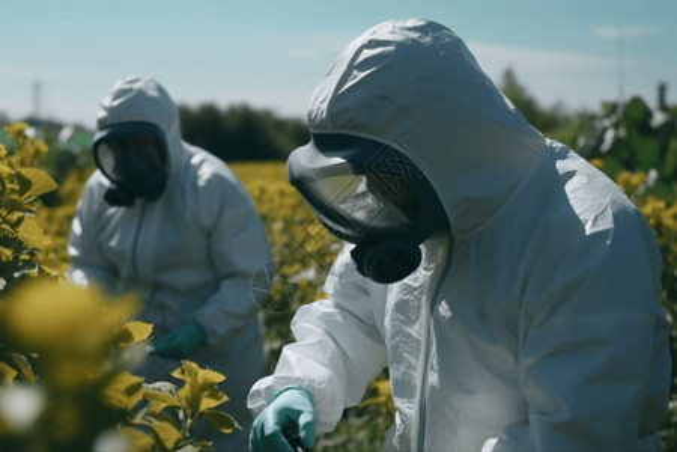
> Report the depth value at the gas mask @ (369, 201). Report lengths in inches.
Around 79 inches.
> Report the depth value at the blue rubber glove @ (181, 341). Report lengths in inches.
Around 121 inches.
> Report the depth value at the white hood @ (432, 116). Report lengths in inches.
Around 77 inches.
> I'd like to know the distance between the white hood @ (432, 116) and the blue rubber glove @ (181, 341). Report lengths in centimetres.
About 127 centimetres, straight-line.
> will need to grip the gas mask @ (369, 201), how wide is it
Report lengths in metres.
Roughly 0.15 metres.
